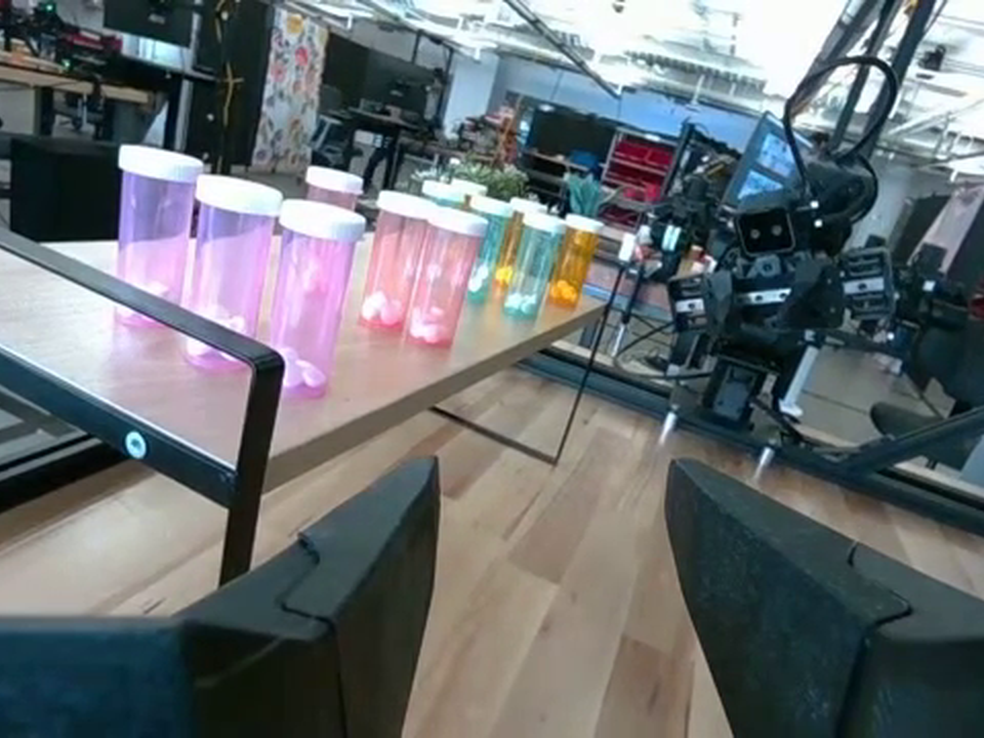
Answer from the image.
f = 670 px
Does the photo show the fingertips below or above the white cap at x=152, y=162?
below
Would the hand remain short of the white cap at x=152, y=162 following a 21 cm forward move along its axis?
no
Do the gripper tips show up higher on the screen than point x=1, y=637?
yes
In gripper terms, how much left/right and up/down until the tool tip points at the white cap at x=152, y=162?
left 13.3 cm / up 4.6 cm
